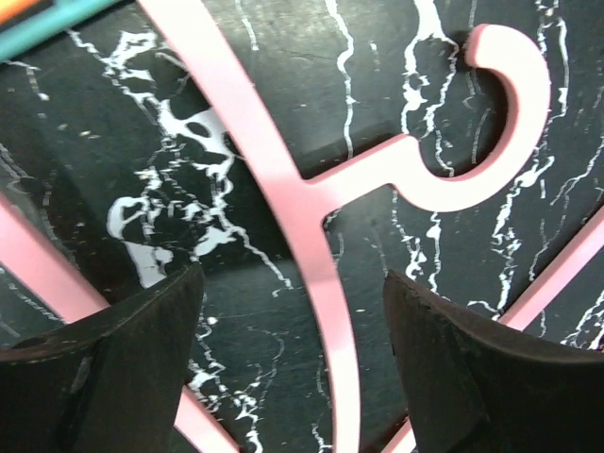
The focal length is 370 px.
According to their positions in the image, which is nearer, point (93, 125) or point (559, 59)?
point (93, 125)

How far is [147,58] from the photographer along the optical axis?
0.450 ft

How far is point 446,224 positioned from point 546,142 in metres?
0.064

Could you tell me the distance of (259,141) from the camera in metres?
0.138

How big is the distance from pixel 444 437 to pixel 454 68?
0.476 feet

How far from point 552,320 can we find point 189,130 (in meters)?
0.248

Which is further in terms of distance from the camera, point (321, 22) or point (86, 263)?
point (86, 263)

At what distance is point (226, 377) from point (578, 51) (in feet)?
0.780

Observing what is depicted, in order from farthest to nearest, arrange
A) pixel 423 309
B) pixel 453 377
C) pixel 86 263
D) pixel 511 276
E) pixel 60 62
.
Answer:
pixel 511 276 → pixel 86 263 → pixel 60 62 → pixel 423 309 → pixel 453 377

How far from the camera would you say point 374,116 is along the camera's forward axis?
0.532 ft

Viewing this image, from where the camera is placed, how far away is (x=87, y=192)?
5.99 inches

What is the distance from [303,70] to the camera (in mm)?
149

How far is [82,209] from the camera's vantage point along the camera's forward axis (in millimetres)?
154

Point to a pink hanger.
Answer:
(321, 244)

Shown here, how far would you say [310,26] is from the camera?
0.470 feet

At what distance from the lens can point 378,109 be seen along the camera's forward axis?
6.35 inches

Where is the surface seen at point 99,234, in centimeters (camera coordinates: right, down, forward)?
(-8.5, 0.2, 16.0)

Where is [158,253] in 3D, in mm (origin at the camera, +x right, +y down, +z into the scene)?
(-62, 11, 168)
